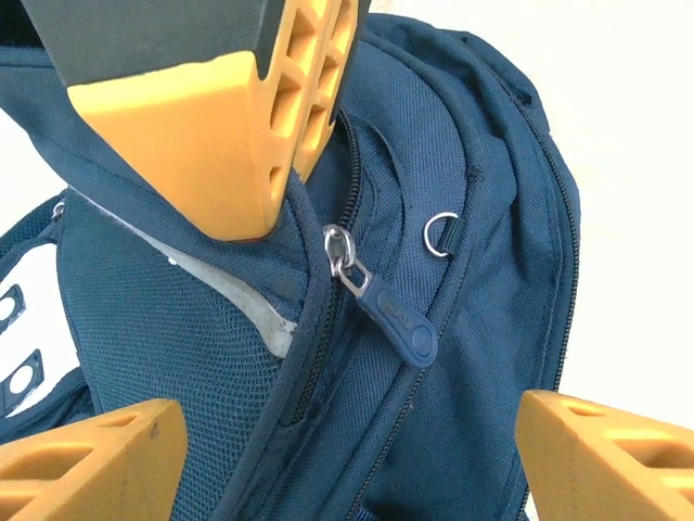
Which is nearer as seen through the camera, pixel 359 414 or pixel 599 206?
pixel 359 414

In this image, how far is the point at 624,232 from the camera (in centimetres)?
22.6

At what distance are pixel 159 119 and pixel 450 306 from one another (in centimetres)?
10.1

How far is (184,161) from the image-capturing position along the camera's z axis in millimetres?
75

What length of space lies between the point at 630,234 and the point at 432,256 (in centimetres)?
15.3

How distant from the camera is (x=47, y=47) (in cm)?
6.7

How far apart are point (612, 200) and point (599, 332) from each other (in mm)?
76

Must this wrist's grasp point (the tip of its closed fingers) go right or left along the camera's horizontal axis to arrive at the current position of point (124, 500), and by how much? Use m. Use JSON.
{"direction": "left", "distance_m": 0.039}

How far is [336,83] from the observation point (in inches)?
4.04

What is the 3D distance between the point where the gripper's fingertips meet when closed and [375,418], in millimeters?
38

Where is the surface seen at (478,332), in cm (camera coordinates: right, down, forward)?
(5.0, 2.7, 15.7)

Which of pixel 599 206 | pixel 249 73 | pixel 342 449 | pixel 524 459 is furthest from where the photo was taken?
pixel 599 206

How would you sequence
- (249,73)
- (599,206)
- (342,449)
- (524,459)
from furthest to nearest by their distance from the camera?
(599,206) → (342,449) → (524,459) → (249,73)

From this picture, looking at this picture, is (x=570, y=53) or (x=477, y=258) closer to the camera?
(x=477, y=258)

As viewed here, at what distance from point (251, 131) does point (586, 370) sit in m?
0.207

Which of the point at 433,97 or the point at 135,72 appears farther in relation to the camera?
the point at 433,97

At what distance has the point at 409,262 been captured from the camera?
13.5 centimetres

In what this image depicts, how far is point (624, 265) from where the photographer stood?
22.0 centimetres

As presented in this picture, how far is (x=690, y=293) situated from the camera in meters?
0.205

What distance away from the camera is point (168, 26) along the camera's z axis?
0.063 metres

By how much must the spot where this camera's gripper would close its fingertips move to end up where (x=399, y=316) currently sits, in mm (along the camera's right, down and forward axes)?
(13, -19, 23)

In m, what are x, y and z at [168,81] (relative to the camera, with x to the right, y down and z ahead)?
(-0.026, -0.027, 0.063)

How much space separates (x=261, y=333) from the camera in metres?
0.111

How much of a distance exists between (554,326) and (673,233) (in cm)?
10.9

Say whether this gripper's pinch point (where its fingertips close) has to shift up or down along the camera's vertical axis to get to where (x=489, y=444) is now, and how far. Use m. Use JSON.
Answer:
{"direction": "down", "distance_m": 0.032}

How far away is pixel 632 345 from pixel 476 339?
0.104 meters

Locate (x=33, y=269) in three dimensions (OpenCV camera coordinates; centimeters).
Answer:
(-18.1, 0.5, 24.5)
